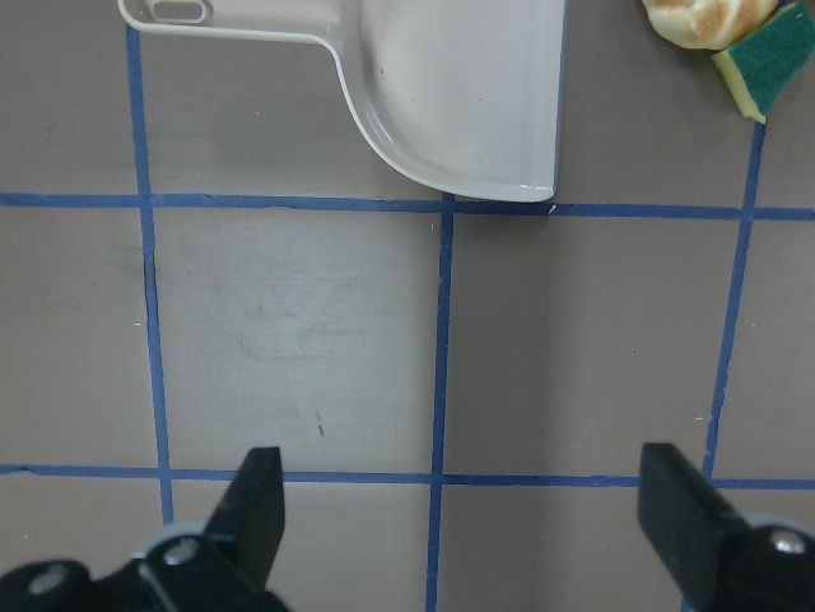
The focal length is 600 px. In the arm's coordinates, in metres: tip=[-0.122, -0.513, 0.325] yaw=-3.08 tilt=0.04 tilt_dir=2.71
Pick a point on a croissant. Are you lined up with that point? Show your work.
Croissant: pixel (694, 24)
Spot straight below the gripper: (428, 261)
Gap right in the picture ≈ 0.191 m
Gap up in the picture ≈ 0.170 m
Picture right, in the arm's axes = (cos(yaw), sin(yaw)) = (cos(-3.08), sin(-3.08)) = (-0.998, -0.062)
Picture up, in the arm's axes = (-sin(yaw), cos(yaw)) = (0.062, -0.998)
Move = gap right · picture right + gap up · picture up = 0.191 · (-0.998, -0.062) + 0.170 · (0.062, -0.998) = (-0.180, -0.182) m
Goal = tip + move = (-0.122, -0.513) + (-0.180, -0.182) = (-0.302, -0.695) m
Length of the move = √((-0.180)² + (-0.182)²) = 0.256 m
Lined up (within 0.02 m)? 0.256 ≥ 0.02, so no
